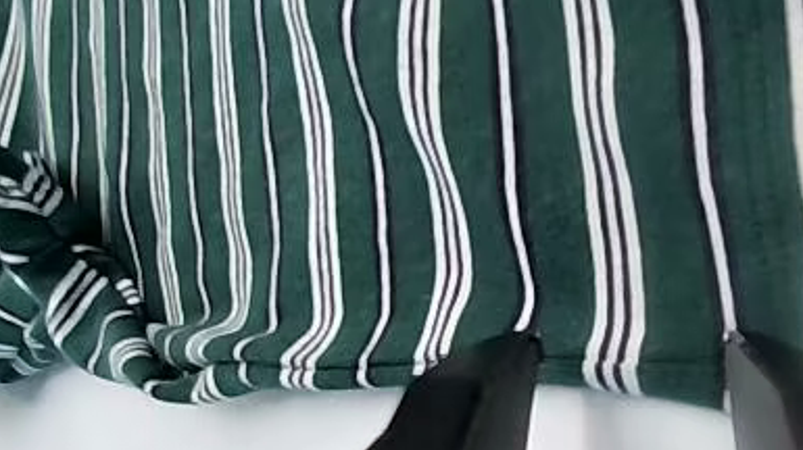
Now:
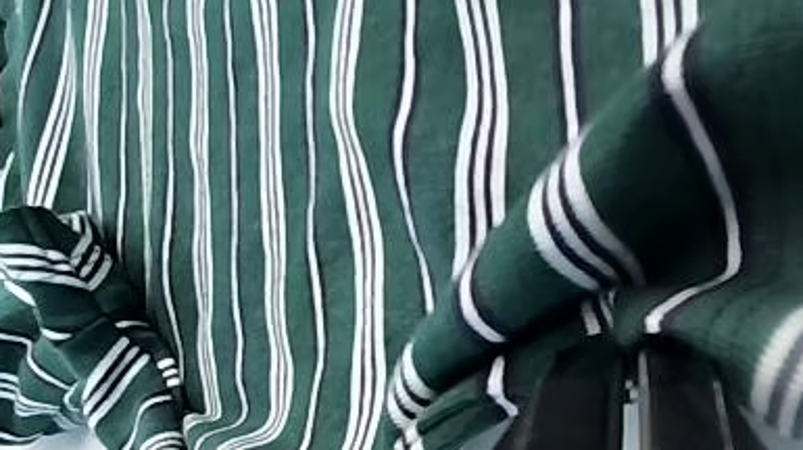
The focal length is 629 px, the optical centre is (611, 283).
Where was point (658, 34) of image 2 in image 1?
[582, 74]
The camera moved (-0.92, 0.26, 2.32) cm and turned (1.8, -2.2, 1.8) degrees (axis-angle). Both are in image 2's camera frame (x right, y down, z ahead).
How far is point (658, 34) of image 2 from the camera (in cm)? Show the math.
Same point in image 1: (582, 74)
Lens distortion: small
Corrected for the turn = (582, 74) rotated by (-1.8, 2.2, -1.8) degrees = (600, 97)
Parallax in y = 97 - 34 = 63 px
Pixels from centre = 97 - 283 = -186 px
Depth = (focal length · move down - pixels from centre · move ahead) / parallax = (629 · 0.26 - (-186) · 2.32) / 63 = (163.54 - (-431.52)) / 63 = 595.06 / 63 = 9.4 cm
